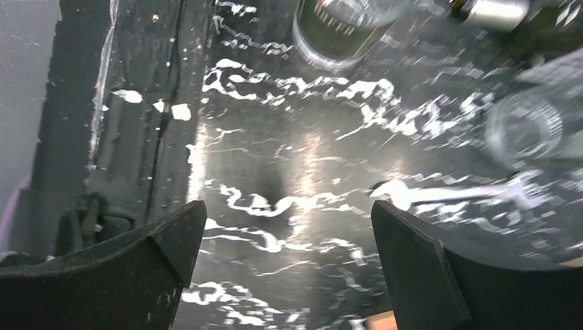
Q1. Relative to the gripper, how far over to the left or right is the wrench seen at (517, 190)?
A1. 28.7 cm to the right.

